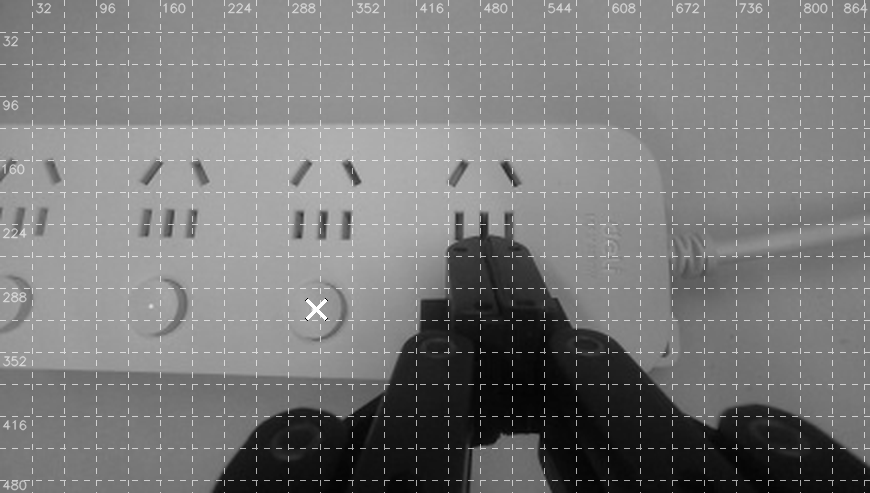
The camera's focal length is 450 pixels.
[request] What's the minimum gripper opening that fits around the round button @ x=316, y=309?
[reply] Roughly 1.4 cm
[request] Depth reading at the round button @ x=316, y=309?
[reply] Roughly 11.2 cm
